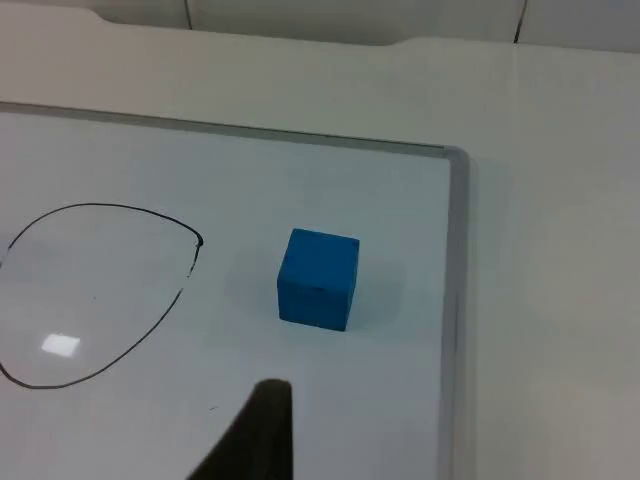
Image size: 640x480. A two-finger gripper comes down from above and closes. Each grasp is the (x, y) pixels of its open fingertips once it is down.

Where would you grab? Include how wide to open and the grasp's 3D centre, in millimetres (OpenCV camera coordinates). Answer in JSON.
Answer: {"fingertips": [[271, 276], [368, 293]], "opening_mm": 73, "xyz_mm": [1, 20, 449]}

